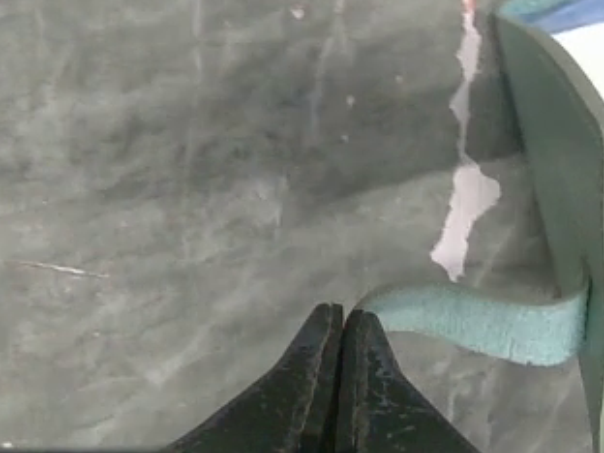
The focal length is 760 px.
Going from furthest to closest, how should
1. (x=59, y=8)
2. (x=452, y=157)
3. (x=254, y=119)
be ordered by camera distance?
(x=452, y=157) > (x=254, y=119) > (x=59, y=8)

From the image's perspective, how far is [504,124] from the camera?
0.201m

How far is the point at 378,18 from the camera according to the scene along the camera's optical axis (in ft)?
0.587

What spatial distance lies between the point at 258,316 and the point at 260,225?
0.026 meters

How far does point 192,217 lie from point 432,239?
0.220 ft

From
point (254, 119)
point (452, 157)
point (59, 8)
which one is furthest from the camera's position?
point (452, 157)

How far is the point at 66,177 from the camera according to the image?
0.570ft

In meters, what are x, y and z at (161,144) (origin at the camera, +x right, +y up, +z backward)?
(-0.031, 0.019, -0.177)

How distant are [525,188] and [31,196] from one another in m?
0.129

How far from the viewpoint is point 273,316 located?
0.673 feet

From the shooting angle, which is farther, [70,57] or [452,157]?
[452,157]

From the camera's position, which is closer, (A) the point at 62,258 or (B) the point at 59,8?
(B) the point at 59,8

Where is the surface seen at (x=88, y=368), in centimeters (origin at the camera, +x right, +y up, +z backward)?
(-5.3, -3.6, -19.5)

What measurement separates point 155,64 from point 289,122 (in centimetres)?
3.4

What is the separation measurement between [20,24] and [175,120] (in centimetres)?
3.7

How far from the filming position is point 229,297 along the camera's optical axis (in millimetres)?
199

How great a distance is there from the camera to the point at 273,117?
0.597 feet

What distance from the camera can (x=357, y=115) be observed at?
188mm

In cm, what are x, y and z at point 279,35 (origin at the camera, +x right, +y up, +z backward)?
(-0.5, 4.3, -17.4)

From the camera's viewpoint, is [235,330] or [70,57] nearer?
[70,57]

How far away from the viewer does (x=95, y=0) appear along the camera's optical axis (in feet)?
0.526

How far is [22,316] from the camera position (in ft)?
0.605

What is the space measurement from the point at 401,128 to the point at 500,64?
0.031 metres
